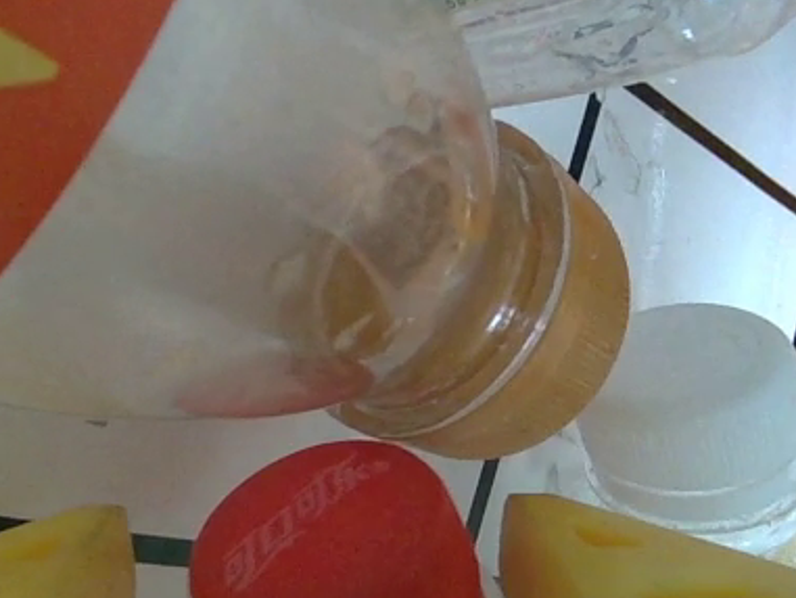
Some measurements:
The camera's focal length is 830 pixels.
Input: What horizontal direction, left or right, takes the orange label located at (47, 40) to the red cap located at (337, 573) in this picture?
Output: right
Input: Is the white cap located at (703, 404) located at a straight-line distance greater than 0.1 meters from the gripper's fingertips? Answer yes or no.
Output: no
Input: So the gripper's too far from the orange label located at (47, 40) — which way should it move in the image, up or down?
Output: up
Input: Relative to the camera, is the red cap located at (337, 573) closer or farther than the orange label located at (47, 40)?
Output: farther
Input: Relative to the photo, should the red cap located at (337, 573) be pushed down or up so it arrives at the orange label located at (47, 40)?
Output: up
